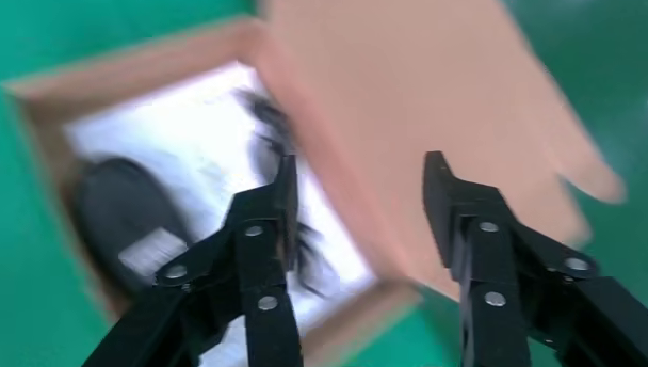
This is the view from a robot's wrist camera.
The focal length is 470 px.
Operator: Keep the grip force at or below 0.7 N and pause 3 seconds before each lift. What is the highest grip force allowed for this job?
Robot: The highest grip force allowed is 0.7 N.
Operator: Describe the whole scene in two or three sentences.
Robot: An open brown cardboard box lies on a green surface with its lid folded back to the right. Inside, a black oval object with a white label and some dark, cable-like pieces rest on a shiny white layer. The black fingers of a gripper are in the foreground, and the background is blurry.
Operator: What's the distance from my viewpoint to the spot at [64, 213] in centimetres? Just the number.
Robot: 31.4
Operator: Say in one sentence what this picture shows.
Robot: Two black gripper fingers reach over an open cardboard box that holds a dark rounded object and some thin dark items on a white layer.
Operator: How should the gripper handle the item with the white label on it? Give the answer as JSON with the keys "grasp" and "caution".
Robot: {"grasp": "close the fingers gently on its two opposite sides and lift it straight up", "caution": "avoid squeezing hard and watch for anything catching on it"}
